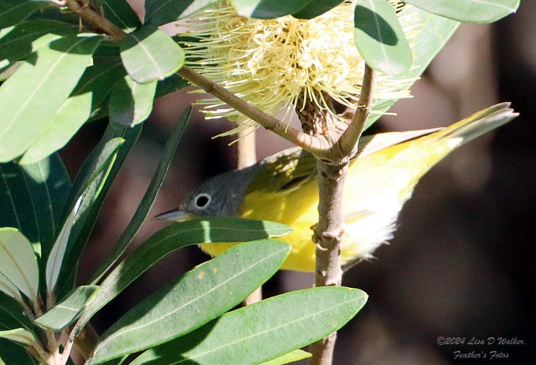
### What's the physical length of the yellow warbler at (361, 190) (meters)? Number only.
0.110

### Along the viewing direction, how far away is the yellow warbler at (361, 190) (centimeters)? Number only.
26.9

